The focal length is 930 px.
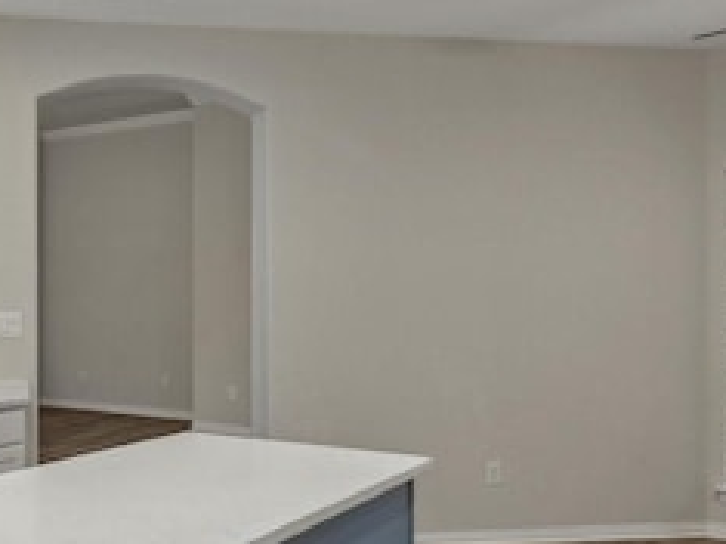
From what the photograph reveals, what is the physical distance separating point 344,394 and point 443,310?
0.70 metres

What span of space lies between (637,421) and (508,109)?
1.84 metres

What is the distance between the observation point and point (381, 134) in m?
5.04

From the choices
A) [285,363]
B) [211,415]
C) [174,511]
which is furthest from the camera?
[211,415]

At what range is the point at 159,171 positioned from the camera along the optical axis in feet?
28.3

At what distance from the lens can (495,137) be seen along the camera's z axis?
17.3 feet

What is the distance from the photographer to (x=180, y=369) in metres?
8.55

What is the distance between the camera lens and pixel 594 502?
17.8 feet

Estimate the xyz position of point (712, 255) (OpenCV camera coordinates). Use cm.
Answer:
(183, -9, 566)

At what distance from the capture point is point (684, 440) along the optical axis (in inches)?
221

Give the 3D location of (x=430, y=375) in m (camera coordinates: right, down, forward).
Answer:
(0.32, 0.55, 5.10)

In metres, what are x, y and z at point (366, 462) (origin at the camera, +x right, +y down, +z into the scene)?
(-0.01, 0.50, 2.47)

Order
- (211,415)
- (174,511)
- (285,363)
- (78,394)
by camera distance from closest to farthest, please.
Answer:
1. (174,511)
2. (285,363)
3. (211,415)
4. (78,394)

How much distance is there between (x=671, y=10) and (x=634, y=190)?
1026 millimetres

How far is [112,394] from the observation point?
29.2 ft

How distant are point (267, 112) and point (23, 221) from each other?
4.54 feet

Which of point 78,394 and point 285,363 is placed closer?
point 285,363

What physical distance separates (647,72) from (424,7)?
1572 millimetres

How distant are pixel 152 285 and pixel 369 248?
4.21 metres

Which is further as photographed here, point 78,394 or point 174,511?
point 78,394

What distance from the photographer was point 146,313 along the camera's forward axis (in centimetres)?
870

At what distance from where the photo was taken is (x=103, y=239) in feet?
29.3

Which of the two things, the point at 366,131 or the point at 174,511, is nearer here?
the point at 174,511
